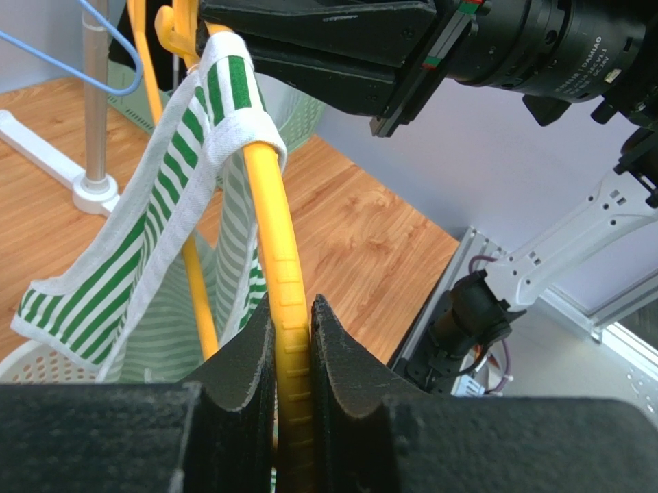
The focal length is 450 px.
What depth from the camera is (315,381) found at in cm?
10.3

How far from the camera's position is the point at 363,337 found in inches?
25.16

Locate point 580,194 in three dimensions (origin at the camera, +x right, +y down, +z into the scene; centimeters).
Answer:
(42.8, -9.0, 78.8)

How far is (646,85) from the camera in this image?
23.6cm

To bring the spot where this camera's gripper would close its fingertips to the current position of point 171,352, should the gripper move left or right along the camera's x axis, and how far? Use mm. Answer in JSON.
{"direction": "left", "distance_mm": 76}

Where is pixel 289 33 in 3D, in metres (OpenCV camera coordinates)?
(-0.014, -0.072, 0.149)

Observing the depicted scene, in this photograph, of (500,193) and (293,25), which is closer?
(293,25)

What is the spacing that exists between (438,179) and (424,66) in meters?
0.732

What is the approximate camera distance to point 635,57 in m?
0.234

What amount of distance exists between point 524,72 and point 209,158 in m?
0.161

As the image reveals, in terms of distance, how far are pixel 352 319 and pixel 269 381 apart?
56.9 cm

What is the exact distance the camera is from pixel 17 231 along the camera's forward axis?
1.715ft

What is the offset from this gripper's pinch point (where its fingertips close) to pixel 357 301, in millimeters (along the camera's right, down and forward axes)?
(52, 63, 530)

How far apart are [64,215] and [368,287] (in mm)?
446

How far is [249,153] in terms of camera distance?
13.1cm

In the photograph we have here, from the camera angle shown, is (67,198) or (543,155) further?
(543,155)

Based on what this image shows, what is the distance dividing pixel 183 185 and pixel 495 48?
146 millimetres

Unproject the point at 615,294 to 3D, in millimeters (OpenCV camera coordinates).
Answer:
(526, 89, 848)

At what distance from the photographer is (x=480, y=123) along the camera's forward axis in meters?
0.791

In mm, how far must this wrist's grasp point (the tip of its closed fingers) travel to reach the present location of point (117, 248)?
106

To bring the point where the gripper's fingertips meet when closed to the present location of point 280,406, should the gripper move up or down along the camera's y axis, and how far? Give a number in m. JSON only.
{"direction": "down", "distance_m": 0.019}

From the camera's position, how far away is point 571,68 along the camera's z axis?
0.217 meters

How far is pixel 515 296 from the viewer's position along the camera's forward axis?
556 millimetres

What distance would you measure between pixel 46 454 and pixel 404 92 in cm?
17.5

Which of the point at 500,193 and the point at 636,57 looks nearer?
the point at 636,57

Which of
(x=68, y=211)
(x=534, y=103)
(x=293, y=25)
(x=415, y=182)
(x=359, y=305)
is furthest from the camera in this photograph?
(x=415, y=182)

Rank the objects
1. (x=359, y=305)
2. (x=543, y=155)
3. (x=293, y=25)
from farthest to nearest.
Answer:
1. (x=543, y=155)
2. (x=359, y=305)
3. (x=293, y=25)
